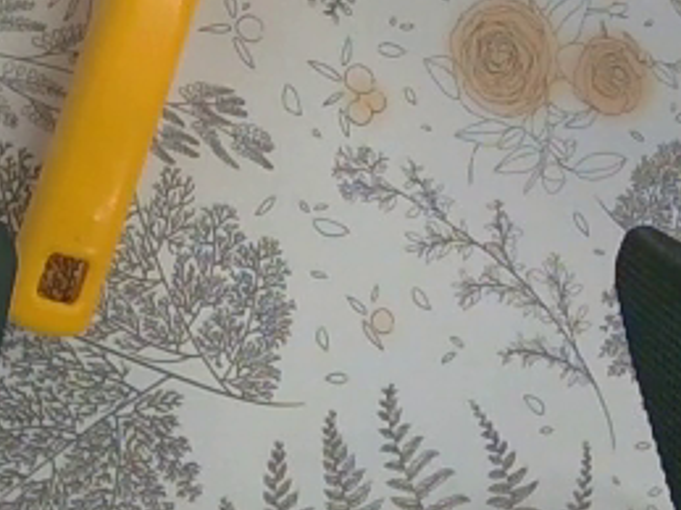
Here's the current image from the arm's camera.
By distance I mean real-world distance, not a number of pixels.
(1) I want to know how far the spot at (345, 190) is from the spot at (251, 187). A rough figure will do.
Solution: about 3cm
(2) What depth does the camera see the spot at (469, 243) at? A rough figure will do.
Solution: about 32cm
(3) Let me know the depth of the spot at (485, 485). A rough figure will do.
Solution: about 32cm
(4) Say the depth of the spot at (364, 88). A rough figure will do.
Solution: about 31cm
(5) What's the range from the camera to the spot at (251, 187)? A rough figure will do.
Solution: about 29cm
(6) The spot at (469, 243) to the spot at (119, 308), how far? A rough figure will do.
Solution: about 11cm
(7) How far does the spot at (345, 190) lie from the point of view of this shot? A rough figure will do.
Solution: about 31cm
